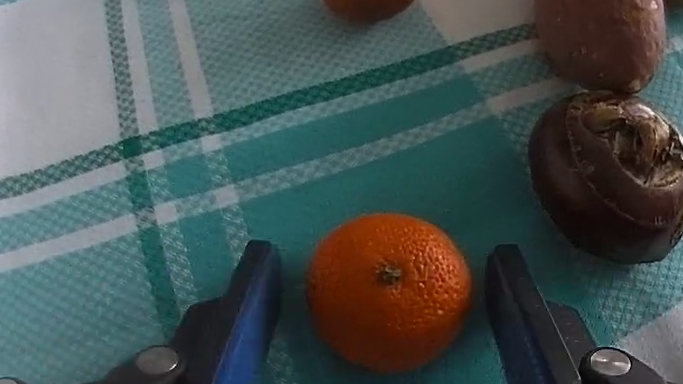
### If the small orange at column 388, row 282 tows the dark brown round fruit at column 615, row 174 behind it, which way is the pair heading in the image, right or left? Answer in JSON.
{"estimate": "left"}

### Reading across the image the way English is read, which one comes later, the dark brown round fruit at column 615, row 174 or the small orange at column 388, row 282? Answer in JSON.
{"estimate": "the dark brown round fruit"}

